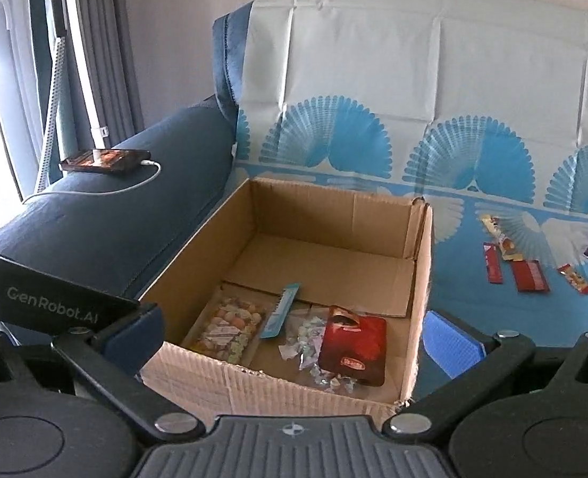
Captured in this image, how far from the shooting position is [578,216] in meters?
0.672

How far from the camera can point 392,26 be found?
694mm

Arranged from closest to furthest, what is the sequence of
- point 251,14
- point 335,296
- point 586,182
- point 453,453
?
point 453,453 < point 335,296 < point 586,182 < point 251,14

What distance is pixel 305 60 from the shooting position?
76.8 centimetres

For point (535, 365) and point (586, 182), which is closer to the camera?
point (535, 365)

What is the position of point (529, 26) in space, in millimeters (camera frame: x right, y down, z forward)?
(471, -413, 604)

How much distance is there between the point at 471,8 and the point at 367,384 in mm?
704

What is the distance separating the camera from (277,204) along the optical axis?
2.061 ft

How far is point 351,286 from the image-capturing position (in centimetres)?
55.8

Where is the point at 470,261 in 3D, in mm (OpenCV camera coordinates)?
(298, 41, 628)

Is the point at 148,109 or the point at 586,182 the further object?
the point at 148,109

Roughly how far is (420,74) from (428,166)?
0.186 m

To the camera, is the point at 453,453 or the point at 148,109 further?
the point at 148,109

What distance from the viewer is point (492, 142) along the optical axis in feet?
2.302

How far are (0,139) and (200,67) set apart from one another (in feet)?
2.301

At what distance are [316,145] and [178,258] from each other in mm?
448

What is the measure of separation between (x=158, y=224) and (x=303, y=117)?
37.6 centimetres

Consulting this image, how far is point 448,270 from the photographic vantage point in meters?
0.614

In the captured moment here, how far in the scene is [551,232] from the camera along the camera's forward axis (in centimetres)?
66.0

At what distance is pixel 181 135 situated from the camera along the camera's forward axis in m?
0.740

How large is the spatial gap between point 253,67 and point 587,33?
0.728m

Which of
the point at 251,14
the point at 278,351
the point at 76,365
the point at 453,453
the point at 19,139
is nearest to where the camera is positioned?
the point at 453,453

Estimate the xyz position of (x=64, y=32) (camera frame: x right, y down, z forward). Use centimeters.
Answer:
(-55.2, -48.3, 73.6)
